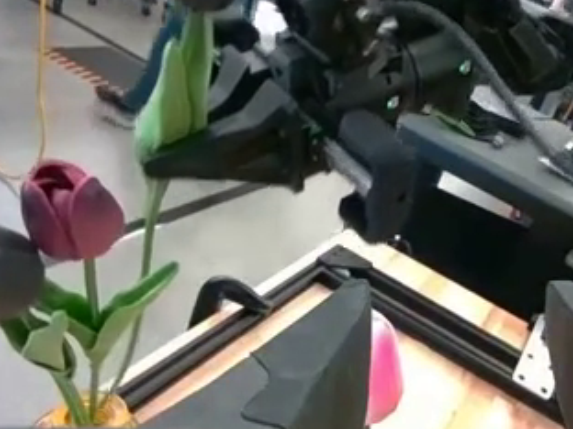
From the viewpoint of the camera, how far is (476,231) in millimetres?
1491

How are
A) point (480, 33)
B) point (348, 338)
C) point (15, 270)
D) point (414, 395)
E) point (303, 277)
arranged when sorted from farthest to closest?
point (303, 277), point (414, 395), point (480, 33), point (15, 270), point (348, 338)

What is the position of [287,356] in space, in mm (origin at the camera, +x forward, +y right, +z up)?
(75, 0, -18)

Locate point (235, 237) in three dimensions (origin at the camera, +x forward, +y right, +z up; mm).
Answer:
(2448, -186, -90)

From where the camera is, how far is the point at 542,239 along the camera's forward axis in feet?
3.202

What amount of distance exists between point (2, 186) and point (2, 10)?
80.15 inches

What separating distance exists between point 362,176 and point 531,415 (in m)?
0.528

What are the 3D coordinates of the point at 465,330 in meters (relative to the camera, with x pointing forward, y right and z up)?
(0.759, 0.236, -0.155)

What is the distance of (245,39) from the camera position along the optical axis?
352 millimetres

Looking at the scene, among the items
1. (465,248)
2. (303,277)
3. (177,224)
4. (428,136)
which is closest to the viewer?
(303,277)

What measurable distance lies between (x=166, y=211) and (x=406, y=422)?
1.969m

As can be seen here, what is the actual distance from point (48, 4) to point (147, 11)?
2.445 ft

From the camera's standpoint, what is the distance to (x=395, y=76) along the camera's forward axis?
0.331m

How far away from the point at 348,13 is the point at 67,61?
11.478 feet

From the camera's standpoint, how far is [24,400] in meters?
1.589

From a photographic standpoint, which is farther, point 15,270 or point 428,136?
point 428,136

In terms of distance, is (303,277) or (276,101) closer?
(276,101)

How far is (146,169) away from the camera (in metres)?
0.305

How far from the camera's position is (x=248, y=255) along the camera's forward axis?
2.353m

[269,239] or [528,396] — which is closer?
[528,396]

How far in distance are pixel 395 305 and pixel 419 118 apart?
0.450 m

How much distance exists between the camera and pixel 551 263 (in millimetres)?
971

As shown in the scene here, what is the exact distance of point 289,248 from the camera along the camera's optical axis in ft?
8.124
